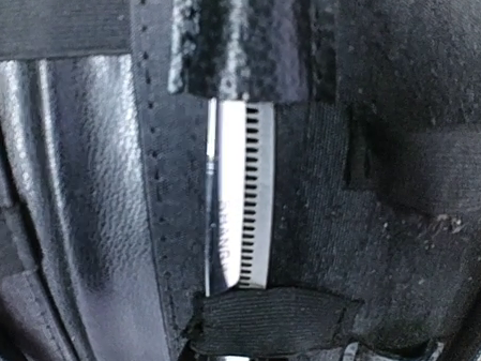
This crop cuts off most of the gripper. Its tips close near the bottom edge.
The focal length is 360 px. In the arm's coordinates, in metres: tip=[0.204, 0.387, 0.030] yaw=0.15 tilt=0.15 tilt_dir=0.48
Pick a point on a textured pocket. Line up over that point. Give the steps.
Textured pocket: pixel (247, 0)
Spot straight below the gripper: (231, 353)
Offset right in the image: about 0.005 m
Offset up in the image: about 0.089 m
Image right, in the arm's axes = (cos(yaw), sin(yaw)) = (cos(0.15), sin(0.15)) = (0.989, 0.149)
Image up, in the arm's axes = (-sin(yaw), cos(yaw)) = (-0.149, 0.989)
Move = offset right * image right + offset up * image up = 0.005 * (0.989, 0.149) + 0.089 * (-0.149, 0.989) = (-0.008, 0.089) m
Target = tip + move = (0.204, 0.387) + (-0.008, 0.089) = (0.196, 0.476) m
Length of the move = sqrt((-0.008)^2 + 0.089^2) = 0.089 m
Lined up before moving (within 0.02 m)? 0.089 >= 0.02, so no
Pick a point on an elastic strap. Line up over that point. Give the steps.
Elastic strap: pixel (274, 319)
Spot straight below the gripper: (231, 353)
Offset right in the image: about 0.011 m
Offset up in the image: about 0.017 m
Image right, in the arm's axes = (cos(yaw), sin(yaw)) = (cos(0.15), sin(0.15)) = (0.989, 0.149)
Image up, in the arm's axes = (-sin(yaw), cos(yaw)) = (-0.149, 0.989)
Move = offset right * image right + offset up * image up = 0.011 * (0.989, 0.149) + 0.017 * (-0.149, 0.989) = (0.008, 0.018) m
Target = tip + move = (0.204, 0.387) + (0.008, 0.018) = (0.212, 0.405) m
Length of the move = sqrt(0.008^2 + 0.018^2) = 0.01970 m
Lined up before moving (within 0.02 m)? 0.01970 < 0.02, so yes
